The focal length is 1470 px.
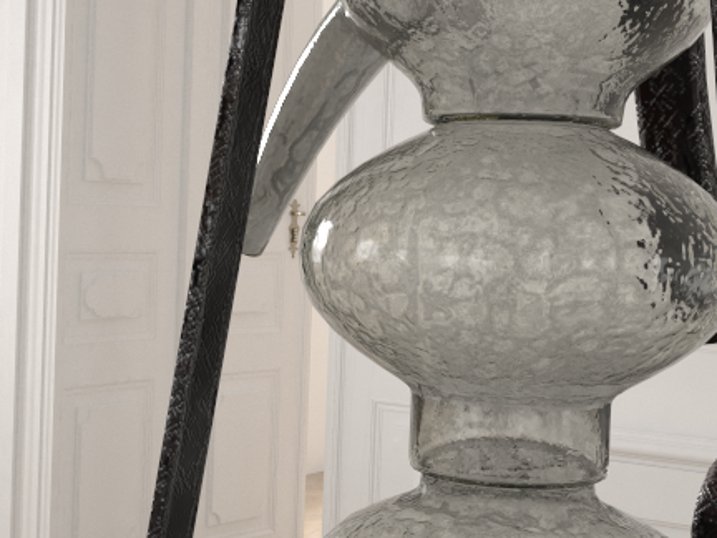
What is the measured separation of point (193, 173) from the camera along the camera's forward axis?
467cm

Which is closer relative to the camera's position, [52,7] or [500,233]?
[500,233]

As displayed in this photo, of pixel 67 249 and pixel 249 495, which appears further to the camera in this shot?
pixel 249 495

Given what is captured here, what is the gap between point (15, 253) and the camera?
13.7 feet

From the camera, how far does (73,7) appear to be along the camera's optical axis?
4217 mm

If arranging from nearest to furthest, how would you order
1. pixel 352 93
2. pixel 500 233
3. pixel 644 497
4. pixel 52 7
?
pixel 500 233
pixel 352 93
pixel 644 497
pixel 52 7

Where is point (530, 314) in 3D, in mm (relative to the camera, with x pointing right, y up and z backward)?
(36, -10, -314)

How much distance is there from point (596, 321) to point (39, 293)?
13.1ft

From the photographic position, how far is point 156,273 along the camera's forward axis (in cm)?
459

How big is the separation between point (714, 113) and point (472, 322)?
115 inches

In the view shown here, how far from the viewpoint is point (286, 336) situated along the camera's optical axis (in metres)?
5.07

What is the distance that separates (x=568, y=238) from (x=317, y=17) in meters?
4.87

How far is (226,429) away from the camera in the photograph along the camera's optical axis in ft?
15.9

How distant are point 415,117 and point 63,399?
4.31 feet

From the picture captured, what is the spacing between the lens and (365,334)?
13.3 inches

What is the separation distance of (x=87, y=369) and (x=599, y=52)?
412 centimetres

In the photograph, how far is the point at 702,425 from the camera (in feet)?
10.3

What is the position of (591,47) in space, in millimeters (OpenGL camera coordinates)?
(52, 50, -330)

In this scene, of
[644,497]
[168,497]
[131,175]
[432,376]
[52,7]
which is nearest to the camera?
[432,376]

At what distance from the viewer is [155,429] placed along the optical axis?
462 cm

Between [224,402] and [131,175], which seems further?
[224,402]

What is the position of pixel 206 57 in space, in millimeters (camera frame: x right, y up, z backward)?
(-488, 679, -4688)

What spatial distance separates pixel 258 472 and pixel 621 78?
470 centimetres
